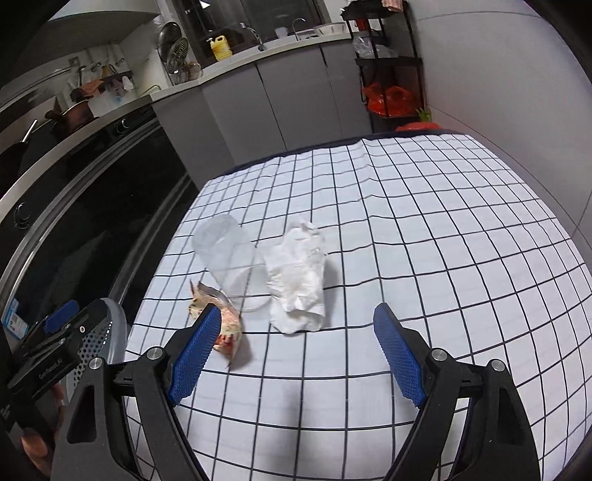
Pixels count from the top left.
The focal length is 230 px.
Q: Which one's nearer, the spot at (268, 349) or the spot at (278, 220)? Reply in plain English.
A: The spot at (268, 349).
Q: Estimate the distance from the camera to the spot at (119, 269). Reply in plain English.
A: Somewhere near 50.9 cm.
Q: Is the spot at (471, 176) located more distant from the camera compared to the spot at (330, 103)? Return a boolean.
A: false
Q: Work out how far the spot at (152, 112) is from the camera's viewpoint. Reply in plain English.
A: Its depth is about 65.3 cm.
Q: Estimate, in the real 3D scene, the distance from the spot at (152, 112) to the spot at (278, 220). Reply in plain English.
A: Approximately 81.8 cm.
